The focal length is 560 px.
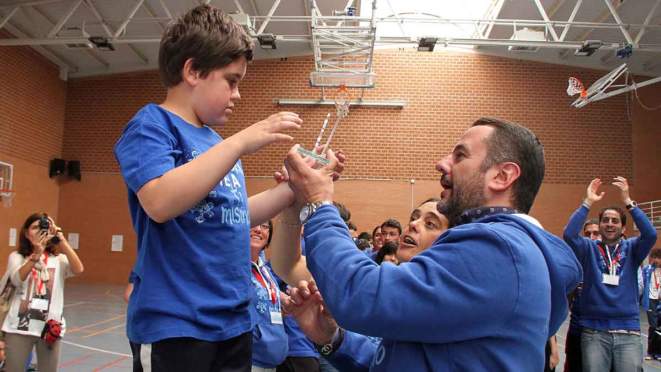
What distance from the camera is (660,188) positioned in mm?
16844

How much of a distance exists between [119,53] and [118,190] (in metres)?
4.26

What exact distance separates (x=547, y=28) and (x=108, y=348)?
12.9 m

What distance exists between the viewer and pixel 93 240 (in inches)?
687

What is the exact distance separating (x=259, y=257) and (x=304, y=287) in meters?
2.18

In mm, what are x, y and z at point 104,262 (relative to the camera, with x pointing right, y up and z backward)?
(-6998, -2358, -17281)

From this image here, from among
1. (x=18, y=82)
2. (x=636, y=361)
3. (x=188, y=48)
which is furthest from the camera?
(x=18, y=82)

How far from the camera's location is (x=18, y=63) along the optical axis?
1527 centimetres

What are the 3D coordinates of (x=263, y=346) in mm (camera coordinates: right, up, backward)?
(-392, -939, -3262)

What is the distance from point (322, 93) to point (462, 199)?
1517 cm

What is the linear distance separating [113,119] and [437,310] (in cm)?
1800

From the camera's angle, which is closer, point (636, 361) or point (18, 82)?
point (636, 361)

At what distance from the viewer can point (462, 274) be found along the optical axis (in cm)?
141

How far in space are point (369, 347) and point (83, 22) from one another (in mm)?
13993

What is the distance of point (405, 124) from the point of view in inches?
662

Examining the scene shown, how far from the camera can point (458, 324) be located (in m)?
1.39

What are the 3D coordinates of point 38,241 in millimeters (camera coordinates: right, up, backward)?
(-2701, -514, -5148)

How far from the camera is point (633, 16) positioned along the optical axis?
1372 cm

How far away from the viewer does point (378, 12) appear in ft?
51.8

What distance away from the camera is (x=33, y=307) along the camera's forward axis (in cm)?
487

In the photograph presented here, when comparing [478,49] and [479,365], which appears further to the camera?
[478,49]

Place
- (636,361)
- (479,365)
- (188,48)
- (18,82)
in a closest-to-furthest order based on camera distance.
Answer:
(479,365) < (188,48) < (636,361) < (18,82)

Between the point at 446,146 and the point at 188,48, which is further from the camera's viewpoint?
the point at 446,146
